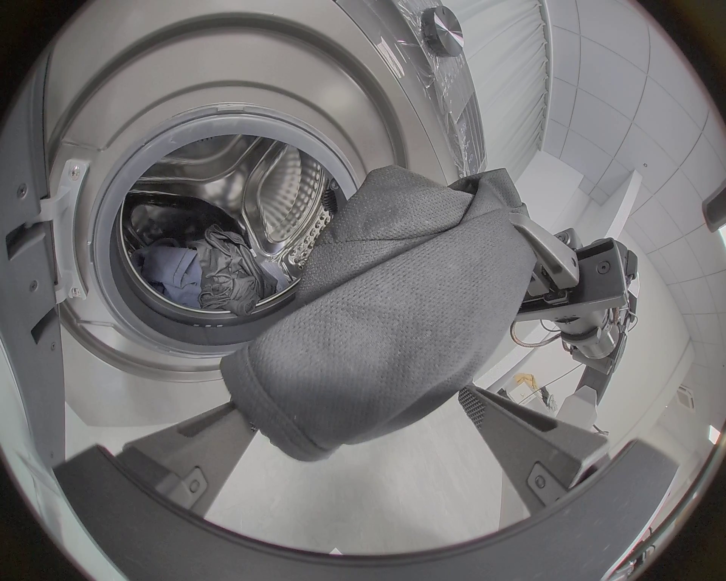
Operator: how far away is pixel (471, 144) from pixel (351, 255)
Report lengths in cm. Just the number.
Robot: 31.3
Operator: What is the direct line distance between pixel (427, 253) and pixel (308, 287)? Report lengths in cm. Just the number.
Robot: 5.7
Operator: Taking pixel (308, 287) as the reference, how far behind it is pixel (242, 178) in depth? Report lengths in cm. Just the number.
Robot: 24.2
Operator: farther from camera: pixel (427, 253) than pixel (471, 144)? Yes or no?
Robot: no
